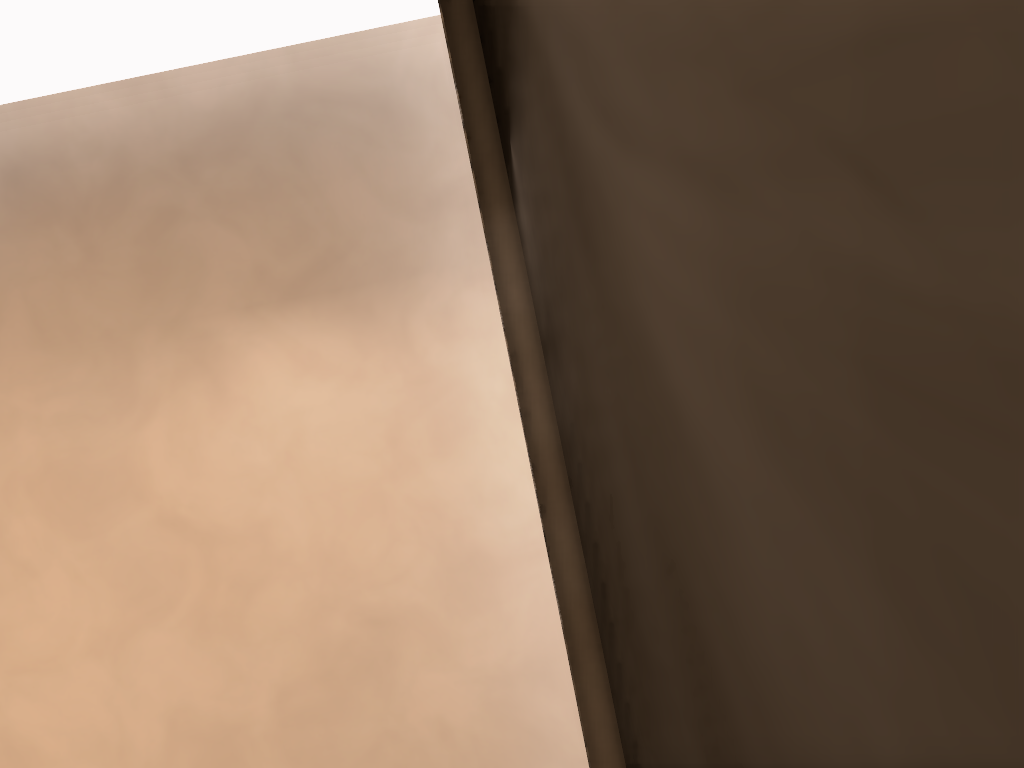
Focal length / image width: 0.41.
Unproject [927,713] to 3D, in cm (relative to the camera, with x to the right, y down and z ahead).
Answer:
(9.8, 7.7, 10.3)

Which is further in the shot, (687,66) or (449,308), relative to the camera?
(449,308)

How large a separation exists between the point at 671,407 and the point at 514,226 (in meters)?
0.929

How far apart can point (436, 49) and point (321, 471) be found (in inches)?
58.59

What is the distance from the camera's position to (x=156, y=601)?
145.4 cm

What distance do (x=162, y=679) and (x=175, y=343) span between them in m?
1.114

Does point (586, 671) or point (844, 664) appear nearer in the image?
point (844, 664)

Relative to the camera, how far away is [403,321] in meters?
1.472

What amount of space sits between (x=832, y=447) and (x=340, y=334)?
4.990 ft

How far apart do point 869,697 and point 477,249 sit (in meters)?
1.474

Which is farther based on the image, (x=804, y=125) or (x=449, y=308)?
(x=449, y=308)

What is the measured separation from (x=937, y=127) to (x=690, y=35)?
0.102 meters

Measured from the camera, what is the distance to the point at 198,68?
1.510m

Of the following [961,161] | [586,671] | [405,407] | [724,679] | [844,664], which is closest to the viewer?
[961,161]

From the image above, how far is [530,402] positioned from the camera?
3.469ft

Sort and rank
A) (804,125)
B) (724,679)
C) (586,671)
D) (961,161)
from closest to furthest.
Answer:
(961,161) < (804,125) < (724,679) < (586,671)

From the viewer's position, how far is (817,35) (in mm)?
96

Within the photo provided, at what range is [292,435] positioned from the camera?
1.465 meters

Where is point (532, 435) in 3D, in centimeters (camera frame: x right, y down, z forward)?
(4.9, 12.4, 105.5)

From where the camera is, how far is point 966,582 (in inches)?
3.41

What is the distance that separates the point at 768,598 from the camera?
169 mm

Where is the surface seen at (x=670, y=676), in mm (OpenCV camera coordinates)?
(133, 246, 367)

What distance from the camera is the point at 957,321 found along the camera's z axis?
0.257 ft
